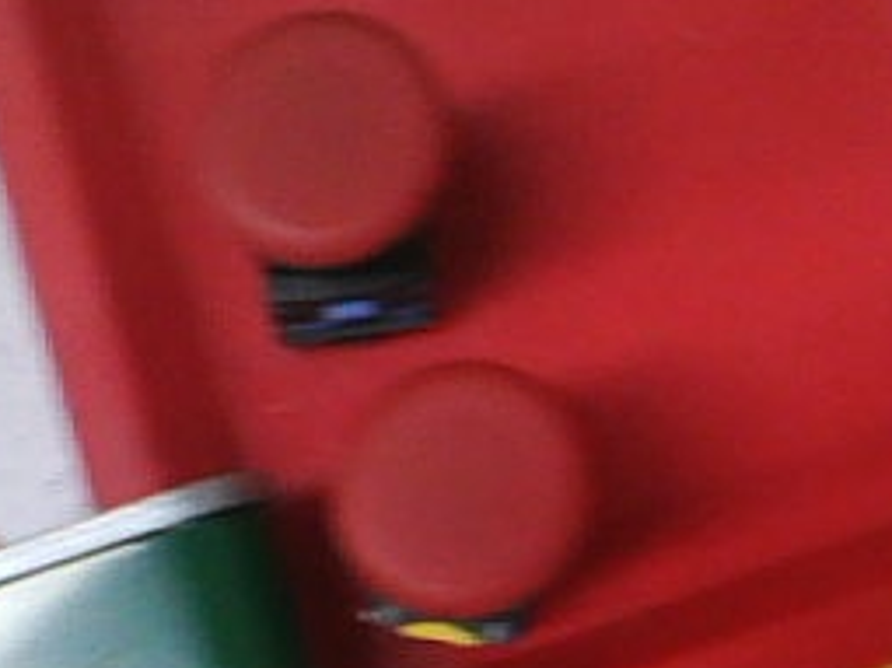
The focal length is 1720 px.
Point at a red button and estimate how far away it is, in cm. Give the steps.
Position in the image: (327, 120)
Endpoints: (268, 29), (380, 251)
Span in the image = sqrt((380 - 268)^2 + (251 - 29)^2) = 249 px
Actual span: about 3.7 cm
Depth = focal length * actual span / span in the image = 1720 * 3.7 / 249 = 25.6 cm
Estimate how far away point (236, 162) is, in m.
0.258
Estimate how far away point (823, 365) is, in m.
0.331
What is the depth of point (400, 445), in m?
0.252
